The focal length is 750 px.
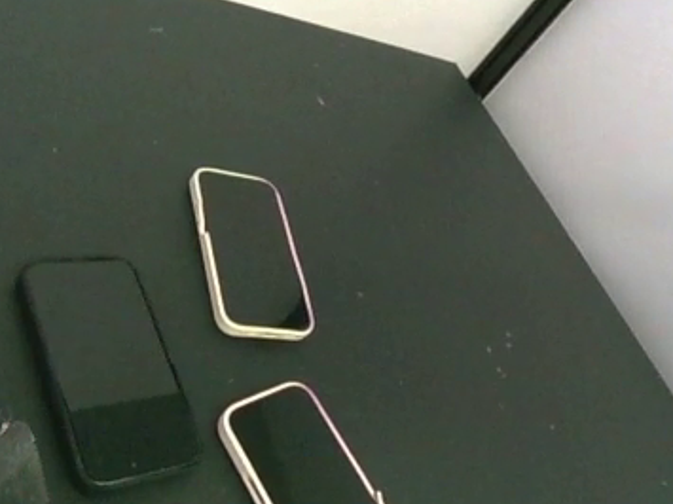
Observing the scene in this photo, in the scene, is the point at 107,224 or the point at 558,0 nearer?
the point at 107,224

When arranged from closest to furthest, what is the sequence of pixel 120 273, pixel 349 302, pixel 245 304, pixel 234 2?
pixel 120 273, pixel 245 304, pixel 349 302, pixel 234 2

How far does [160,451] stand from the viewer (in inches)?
16.88

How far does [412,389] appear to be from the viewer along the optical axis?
0.582 m

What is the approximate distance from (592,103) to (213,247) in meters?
0.611

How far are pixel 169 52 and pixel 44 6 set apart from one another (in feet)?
0.360

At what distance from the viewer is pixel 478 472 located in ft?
1.854

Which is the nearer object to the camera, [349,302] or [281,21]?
[349,302]

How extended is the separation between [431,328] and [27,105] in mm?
362

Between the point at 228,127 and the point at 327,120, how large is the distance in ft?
0.424

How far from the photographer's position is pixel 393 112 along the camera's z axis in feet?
2.749

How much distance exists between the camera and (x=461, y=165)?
84.7 cm

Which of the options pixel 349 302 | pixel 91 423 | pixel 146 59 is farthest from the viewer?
pixel 146 59

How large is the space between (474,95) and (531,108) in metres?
0.093

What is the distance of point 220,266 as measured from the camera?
1.783ft

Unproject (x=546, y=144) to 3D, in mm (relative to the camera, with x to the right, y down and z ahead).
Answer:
(288, -147, 1000)

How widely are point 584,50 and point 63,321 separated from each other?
0.772 metres

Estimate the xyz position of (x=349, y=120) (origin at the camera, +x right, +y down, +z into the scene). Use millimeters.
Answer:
(14, -138, 778)

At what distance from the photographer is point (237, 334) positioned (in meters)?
0.519

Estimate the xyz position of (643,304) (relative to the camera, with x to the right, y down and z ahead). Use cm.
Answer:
(37.3, 6.3, 88.7)

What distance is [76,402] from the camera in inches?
16.49

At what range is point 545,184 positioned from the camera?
3.287ft

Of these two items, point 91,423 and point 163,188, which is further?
point 163,188
